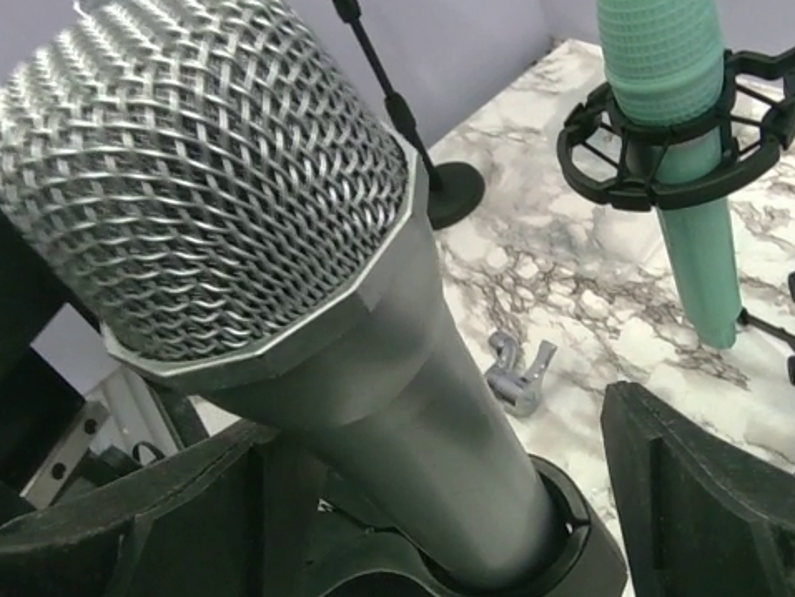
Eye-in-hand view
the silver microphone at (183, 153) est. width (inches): 1.6
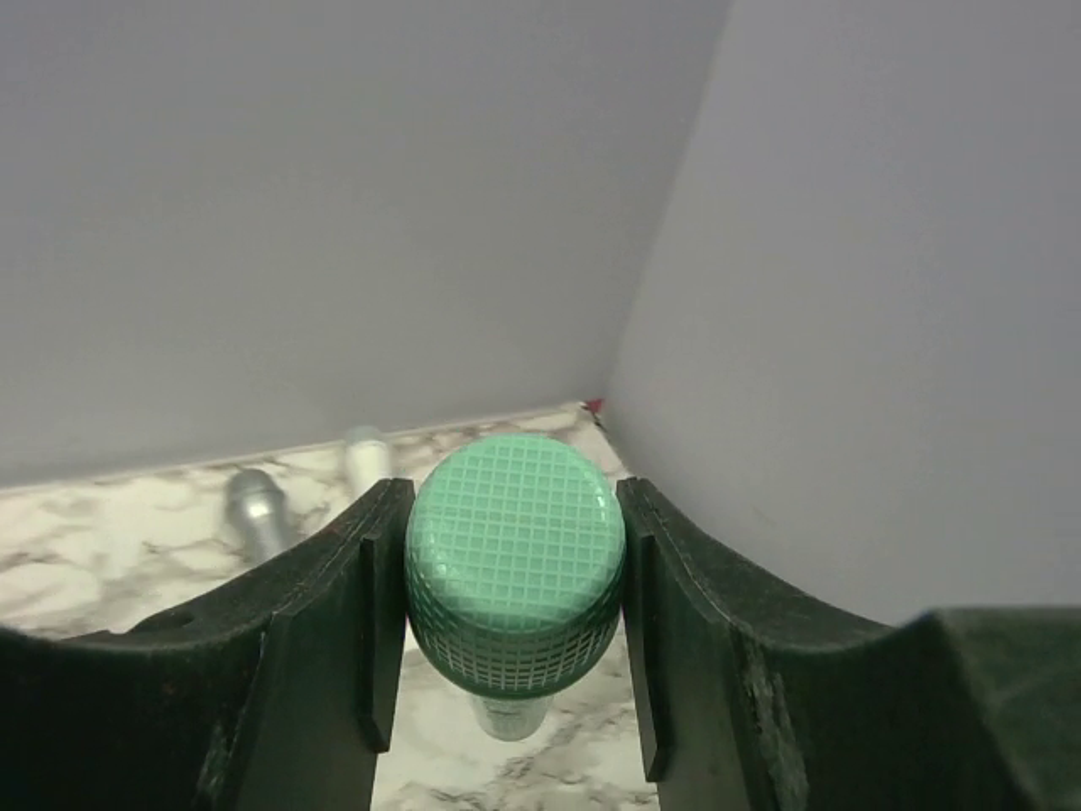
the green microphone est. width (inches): 1.5
